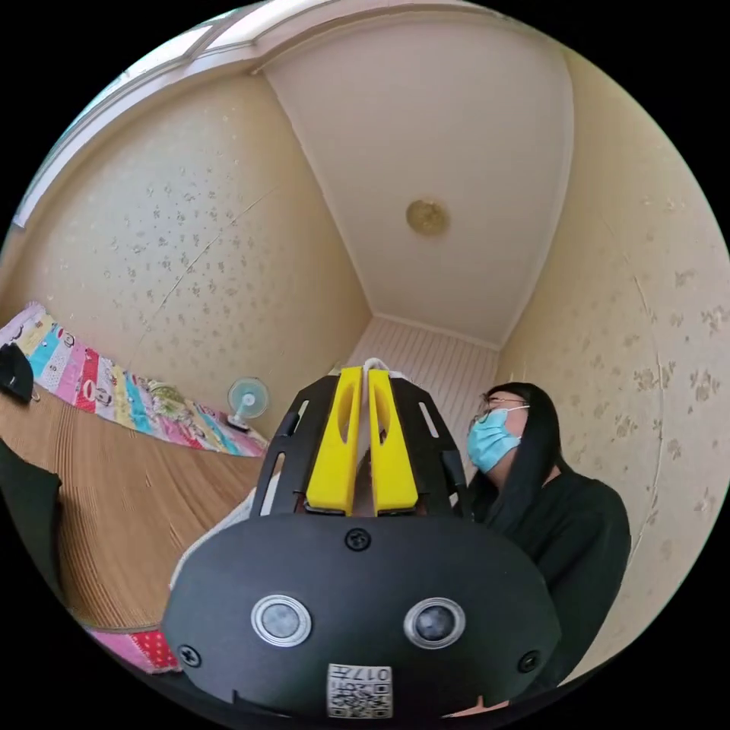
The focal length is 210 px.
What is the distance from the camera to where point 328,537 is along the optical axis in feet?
0.15

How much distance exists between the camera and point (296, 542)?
1.73 inches

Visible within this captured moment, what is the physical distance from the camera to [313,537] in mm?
45
